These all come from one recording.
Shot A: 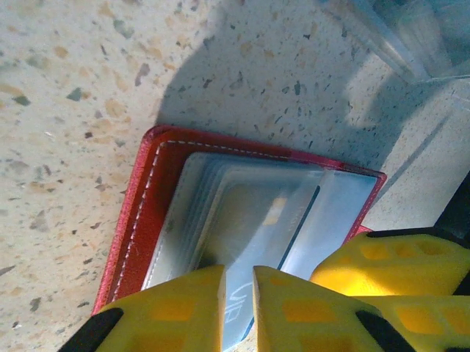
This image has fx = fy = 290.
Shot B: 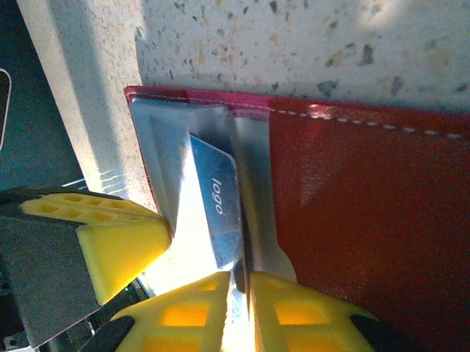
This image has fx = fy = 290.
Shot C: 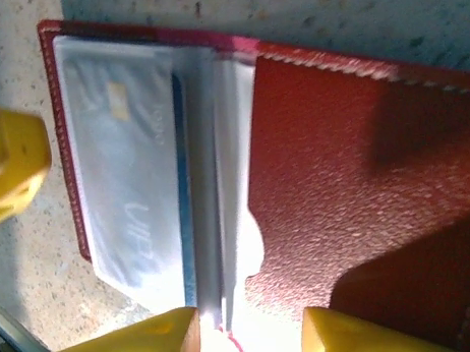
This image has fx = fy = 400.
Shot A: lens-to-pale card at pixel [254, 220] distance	9.5 centimeters.
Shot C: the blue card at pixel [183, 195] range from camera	11.2 centimeters.
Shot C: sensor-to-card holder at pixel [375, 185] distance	8.2 centimeters.
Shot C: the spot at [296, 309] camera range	10.6 centimeters.
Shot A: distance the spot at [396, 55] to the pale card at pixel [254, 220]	10.2 centimeters.
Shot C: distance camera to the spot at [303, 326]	8.8 centimeters.
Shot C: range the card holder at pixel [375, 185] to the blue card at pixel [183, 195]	5.3 centimeters.
